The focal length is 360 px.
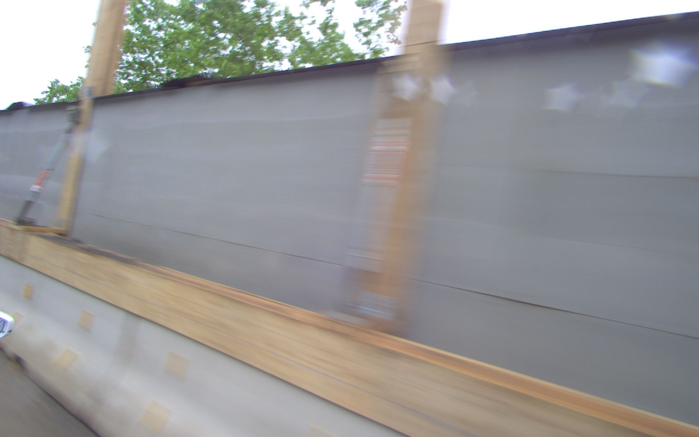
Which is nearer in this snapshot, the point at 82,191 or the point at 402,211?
the point at 402,211

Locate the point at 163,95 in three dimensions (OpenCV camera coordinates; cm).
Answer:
(-179, -122, 342)

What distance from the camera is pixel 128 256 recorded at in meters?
3.40

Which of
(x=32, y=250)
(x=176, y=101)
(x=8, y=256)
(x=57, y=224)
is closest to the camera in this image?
(x=176, y=101)

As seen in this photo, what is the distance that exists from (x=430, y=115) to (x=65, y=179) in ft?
14.4

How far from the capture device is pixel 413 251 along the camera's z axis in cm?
201

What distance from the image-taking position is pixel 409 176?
82.6 inches

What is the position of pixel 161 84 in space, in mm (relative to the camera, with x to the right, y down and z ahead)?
(-1786, -1297, 3375)

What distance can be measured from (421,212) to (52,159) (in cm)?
420

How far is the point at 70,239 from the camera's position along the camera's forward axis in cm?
342

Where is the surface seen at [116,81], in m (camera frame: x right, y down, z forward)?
(-2.88, -1.73, 4.41)

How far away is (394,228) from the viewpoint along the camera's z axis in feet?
6.90

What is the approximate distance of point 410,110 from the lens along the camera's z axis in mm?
2080

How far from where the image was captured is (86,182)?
403 centimetres

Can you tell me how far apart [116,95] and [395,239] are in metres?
3.61

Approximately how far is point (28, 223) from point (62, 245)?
1036 mm

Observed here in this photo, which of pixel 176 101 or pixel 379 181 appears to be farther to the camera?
pixel 176 101

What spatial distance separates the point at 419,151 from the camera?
207 centimetres

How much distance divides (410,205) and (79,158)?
162 inches

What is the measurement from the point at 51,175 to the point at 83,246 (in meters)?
1.84

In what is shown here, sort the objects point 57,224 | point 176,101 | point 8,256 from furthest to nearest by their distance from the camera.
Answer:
point 57,224 > point 8,256 > point 176,101

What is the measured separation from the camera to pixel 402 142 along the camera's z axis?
211cm

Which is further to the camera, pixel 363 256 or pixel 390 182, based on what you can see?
pixel 363 256
